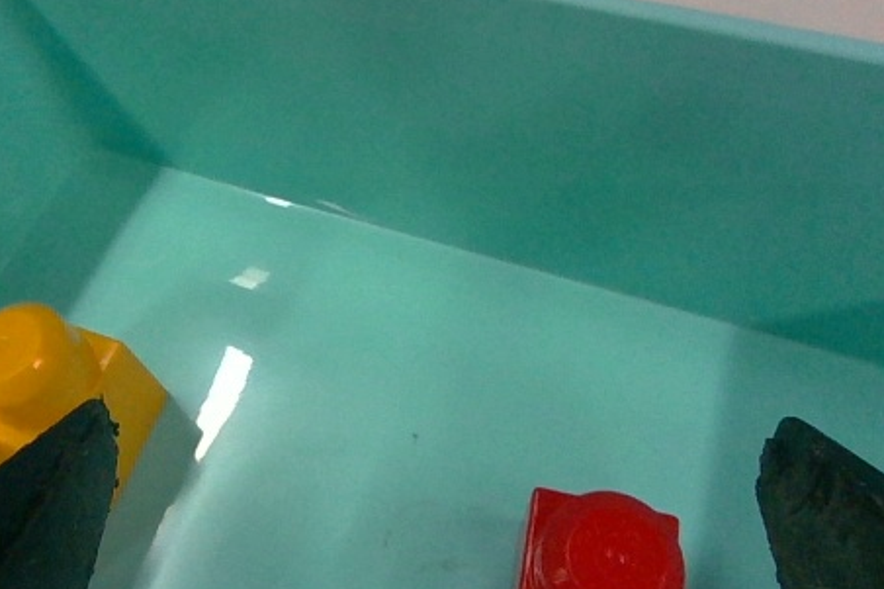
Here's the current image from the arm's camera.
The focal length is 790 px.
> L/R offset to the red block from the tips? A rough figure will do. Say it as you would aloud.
four centimetres to the right
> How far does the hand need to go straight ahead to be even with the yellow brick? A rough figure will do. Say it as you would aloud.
six centimetres
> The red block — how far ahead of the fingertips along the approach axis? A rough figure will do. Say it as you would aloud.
two centimetres
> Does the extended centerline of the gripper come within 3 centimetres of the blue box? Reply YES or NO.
YES
